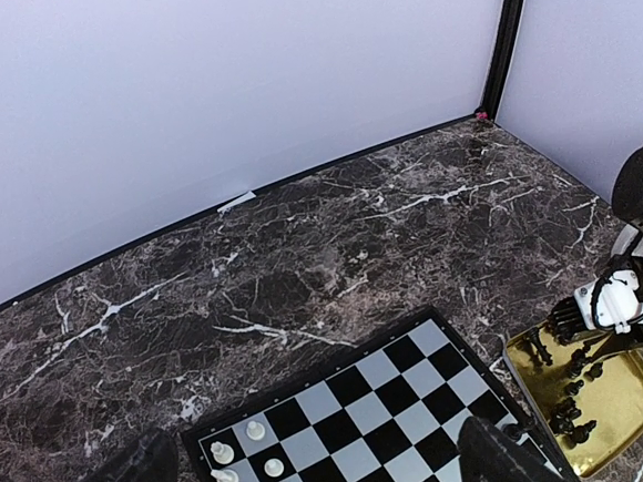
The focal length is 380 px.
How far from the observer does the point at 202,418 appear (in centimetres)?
31.9

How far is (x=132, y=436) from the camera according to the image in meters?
0.30

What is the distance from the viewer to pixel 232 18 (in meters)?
0.38

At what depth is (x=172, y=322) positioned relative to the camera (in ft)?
1.28

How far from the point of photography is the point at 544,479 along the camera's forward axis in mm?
57

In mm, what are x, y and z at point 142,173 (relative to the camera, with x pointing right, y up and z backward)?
(-228, 87, -444)

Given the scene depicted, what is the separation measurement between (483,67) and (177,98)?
0.61 metres

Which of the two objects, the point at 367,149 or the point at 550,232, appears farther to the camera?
the point at 367,149

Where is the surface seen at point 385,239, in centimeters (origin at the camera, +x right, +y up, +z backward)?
(8.1, 0.1, -47.7)

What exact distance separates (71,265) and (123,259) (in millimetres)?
92

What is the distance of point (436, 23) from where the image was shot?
550 millimetres

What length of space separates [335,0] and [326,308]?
15.52 inches

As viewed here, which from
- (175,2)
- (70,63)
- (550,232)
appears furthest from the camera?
(550,232)

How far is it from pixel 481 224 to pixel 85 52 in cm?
53.6

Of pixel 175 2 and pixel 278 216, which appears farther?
pixel 278 216

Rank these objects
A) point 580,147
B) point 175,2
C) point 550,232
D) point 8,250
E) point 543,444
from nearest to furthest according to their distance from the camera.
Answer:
point 543,444, point 175,2, point 8,250, point 550,232, point 580,147

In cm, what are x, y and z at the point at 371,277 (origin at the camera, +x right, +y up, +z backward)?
(5.8, -4.2, -43.7)

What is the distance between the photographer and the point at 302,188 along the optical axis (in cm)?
54.7

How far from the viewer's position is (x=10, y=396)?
1.008 feet

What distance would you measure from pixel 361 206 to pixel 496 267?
0.650 ft

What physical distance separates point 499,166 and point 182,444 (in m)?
0.61

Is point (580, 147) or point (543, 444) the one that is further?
point (580, 147)

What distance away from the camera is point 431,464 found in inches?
10.84
